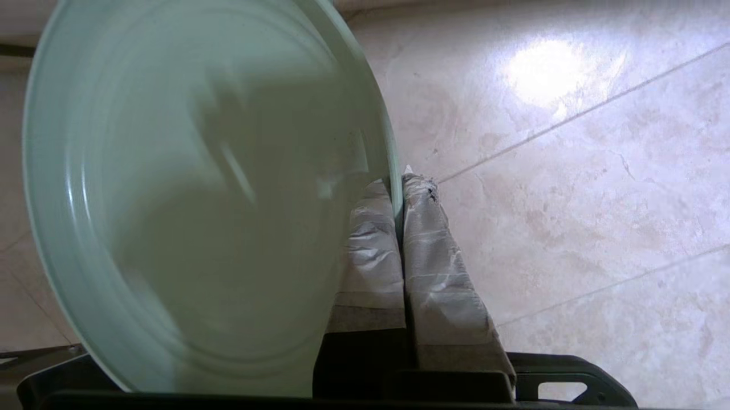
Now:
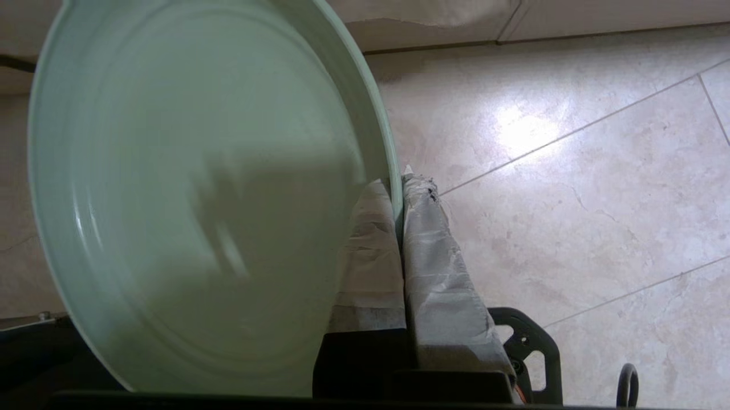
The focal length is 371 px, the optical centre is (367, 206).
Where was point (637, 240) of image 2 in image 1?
[688, 209]
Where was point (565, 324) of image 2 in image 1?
[600, 295]
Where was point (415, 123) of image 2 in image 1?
[444, 87]
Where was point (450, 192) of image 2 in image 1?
[482, 163]
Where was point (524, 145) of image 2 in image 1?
[569, 109]
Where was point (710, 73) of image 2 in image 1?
out of view
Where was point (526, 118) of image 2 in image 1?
[572, 77]
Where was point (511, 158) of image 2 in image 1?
[552, 124]
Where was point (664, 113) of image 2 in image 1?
out of view
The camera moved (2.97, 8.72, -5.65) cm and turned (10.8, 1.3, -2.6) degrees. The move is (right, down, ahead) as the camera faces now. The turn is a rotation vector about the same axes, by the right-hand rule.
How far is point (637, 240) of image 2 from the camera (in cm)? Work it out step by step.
In image 1: (688, 209)
Lens distortion: small
Corrected for the turn = (688, 209) rotated by (-10.8, -1.3, 2.6) degrees = (679, 294)
Disparity in y = 294 − 240 = 54 px
Pixels from centre = 294 − 206 = 88 px
Depth = (focal length × move down − pixels from centre × move ahead) / disparity = (371 × 8.72 − 88 × (-5.65)) / 54 = (3235.12 − (-497.2)) / 54 = 3732.32 / 54 = 69.1 cm
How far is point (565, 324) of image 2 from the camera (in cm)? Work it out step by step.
In image 1: (600, 295)
Lens distortion: small
Corrected for the turn = (600, 295) rotated by (-10.8, -1.3, 2.6) degrees = (598, 383)
Disparity in y = 383 − 324 = 59 px
Pixels from centre = 383 − 206 = 177 px
Depth = (focal length × move down − pixels from centre × move ahead) / disparity = (371 × 8.72 − 177 × (-5.65)) / 59 = (3235.12 − (-1000.05)) / 59 = 4235.17 / 59 = 71.8 cm
